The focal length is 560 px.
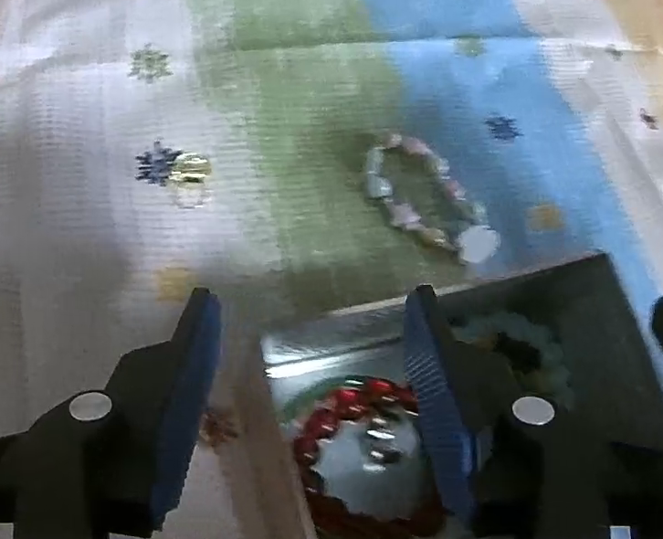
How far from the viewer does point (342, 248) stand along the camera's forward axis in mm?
255

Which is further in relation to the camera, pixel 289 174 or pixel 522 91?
pixel 522 91

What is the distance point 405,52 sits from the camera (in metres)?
0.306

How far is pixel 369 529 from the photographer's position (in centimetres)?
20.5

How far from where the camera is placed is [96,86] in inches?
9.76

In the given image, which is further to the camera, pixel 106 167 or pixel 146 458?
pixel 106 167

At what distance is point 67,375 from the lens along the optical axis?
19.8 centimetres

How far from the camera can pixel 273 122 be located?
0.268 m

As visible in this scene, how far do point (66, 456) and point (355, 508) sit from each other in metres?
0.161

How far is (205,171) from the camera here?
0.818ft

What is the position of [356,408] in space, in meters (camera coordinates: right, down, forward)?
(0.010, 0.056, 0.222)

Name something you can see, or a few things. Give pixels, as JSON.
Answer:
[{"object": "red bracelet", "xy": [348, 416]}]

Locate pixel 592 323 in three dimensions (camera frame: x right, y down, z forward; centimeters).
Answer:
(10.8, 2.6, 21.7)

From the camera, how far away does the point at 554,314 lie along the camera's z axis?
9.37 inches

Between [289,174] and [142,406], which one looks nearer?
[142,406]

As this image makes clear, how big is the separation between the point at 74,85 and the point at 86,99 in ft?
0.036

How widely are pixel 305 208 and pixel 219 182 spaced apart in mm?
41

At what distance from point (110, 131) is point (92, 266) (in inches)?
2.68
